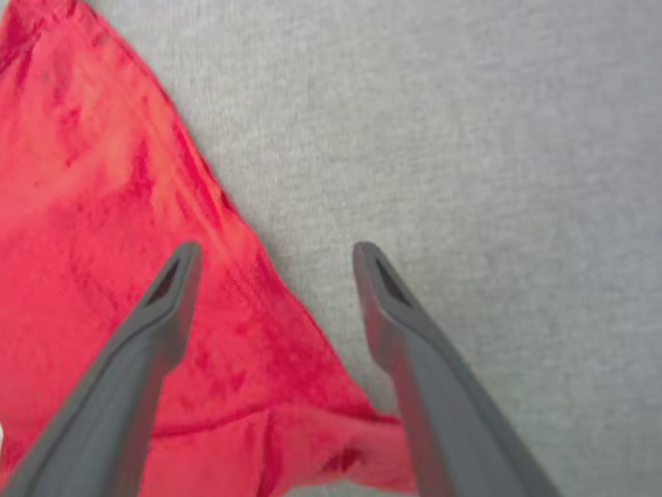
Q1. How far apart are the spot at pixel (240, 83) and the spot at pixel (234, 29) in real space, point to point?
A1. about 3 centimetres

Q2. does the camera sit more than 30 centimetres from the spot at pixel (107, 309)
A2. no

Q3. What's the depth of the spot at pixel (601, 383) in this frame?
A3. about 14 centimetres

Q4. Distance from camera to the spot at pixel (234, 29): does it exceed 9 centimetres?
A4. yes

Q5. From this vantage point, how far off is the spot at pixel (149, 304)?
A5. about 8 centimetres

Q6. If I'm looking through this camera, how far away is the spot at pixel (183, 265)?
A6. about 9 centimetres

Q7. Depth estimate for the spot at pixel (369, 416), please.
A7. about 14 centimetres

